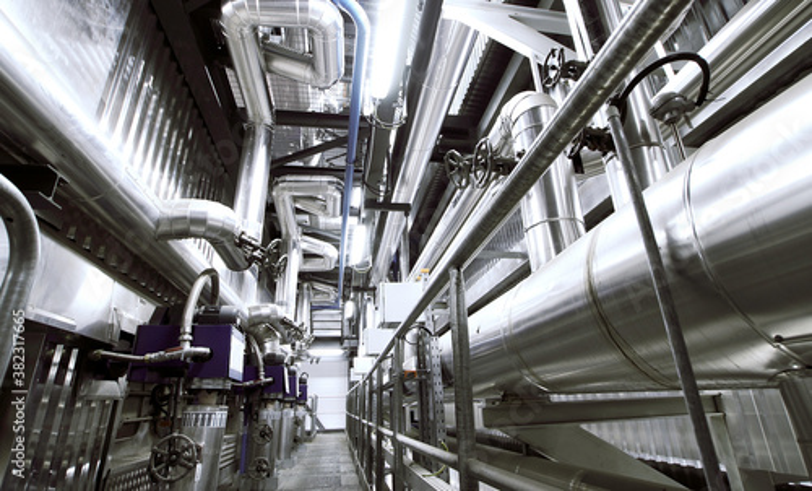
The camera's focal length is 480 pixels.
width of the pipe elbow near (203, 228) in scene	0.25 meters.
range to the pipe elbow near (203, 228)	3.11 meters.
